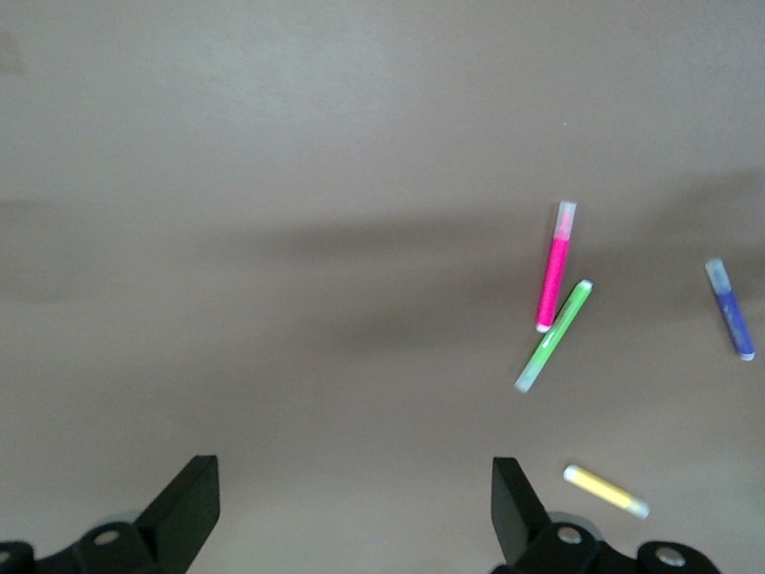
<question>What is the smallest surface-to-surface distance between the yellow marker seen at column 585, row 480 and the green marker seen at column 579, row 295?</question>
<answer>about 12.5 centimeters</answer>
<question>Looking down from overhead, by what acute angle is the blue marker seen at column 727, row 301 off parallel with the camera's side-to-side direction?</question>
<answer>about 60°</answer>
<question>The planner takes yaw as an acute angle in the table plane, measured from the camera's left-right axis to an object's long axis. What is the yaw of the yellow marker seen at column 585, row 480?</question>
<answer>about 33°</answer>
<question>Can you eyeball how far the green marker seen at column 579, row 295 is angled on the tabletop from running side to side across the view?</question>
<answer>about 66°</answer>
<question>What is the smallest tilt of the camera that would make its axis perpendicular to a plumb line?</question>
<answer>about 72°</answer>
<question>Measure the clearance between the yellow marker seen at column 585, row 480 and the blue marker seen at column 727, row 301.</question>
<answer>about 20.6 centimeters</answer>
